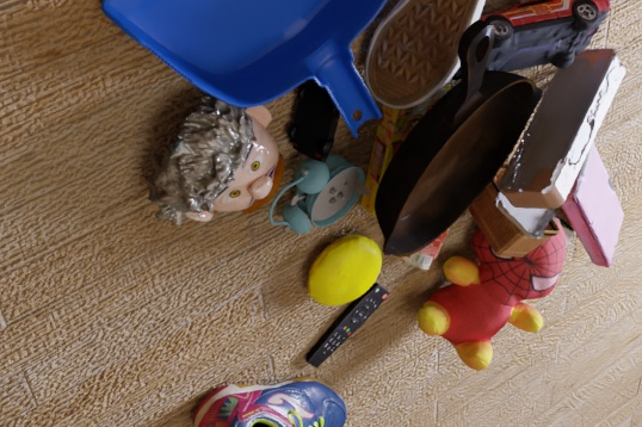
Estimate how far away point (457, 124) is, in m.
1.056
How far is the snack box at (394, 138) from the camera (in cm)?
117.0
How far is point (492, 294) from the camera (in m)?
1.331
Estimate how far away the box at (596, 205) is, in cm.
144.6
